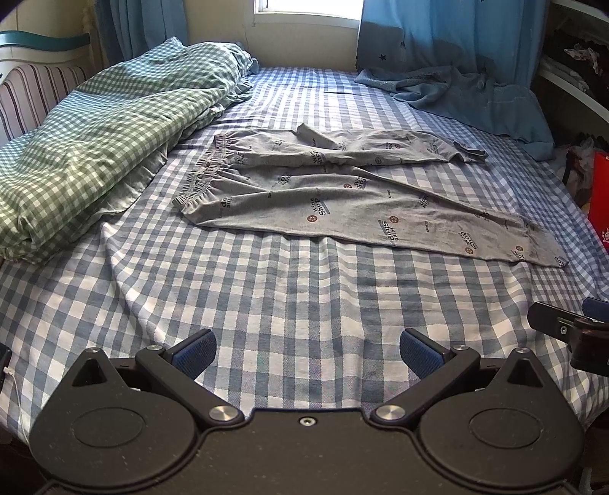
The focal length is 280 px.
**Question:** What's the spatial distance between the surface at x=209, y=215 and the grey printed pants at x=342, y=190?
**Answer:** 24.3 centimeters

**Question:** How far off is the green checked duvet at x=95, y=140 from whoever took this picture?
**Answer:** 44.0 centimeters

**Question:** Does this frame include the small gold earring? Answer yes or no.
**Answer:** No

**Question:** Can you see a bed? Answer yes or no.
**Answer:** Yes

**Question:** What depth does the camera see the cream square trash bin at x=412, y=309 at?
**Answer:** I can't find the cream square trash bin in this picture.

